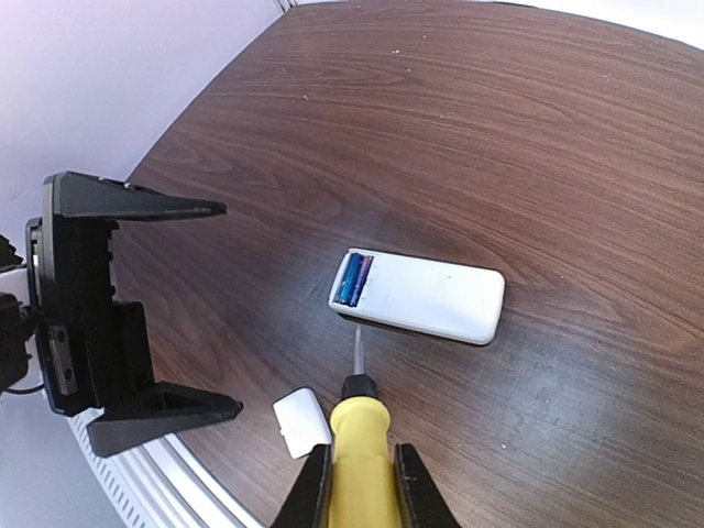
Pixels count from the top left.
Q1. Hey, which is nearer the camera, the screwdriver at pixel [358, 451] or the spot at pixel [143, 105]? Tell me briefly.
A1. Closer: the screwdriver at pixel [358, 451]

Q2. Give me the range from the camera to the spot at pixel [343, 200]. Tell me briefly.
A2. Around 14.1 inches.

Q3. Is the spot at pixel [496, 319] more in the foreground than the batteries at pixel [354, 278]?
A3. yes

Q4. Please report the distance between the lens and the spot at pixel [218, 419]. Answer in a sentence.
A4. It's 6.0 inches away.

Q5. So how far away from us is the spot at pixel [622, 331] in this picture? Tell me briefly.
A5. Somewhere near 8.7 inches.

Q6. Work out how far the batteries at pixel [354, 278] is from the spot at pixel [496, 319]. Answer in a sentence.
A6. That's roughly 4.5 inches.

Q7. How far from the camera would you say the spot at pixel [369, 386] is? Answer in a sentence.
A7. It's roughly 4.8 inches from the lens.

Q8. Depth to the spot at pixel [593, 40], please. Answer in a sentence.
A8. The spot at pixel [593, 40] sits about 14.1 inches away.

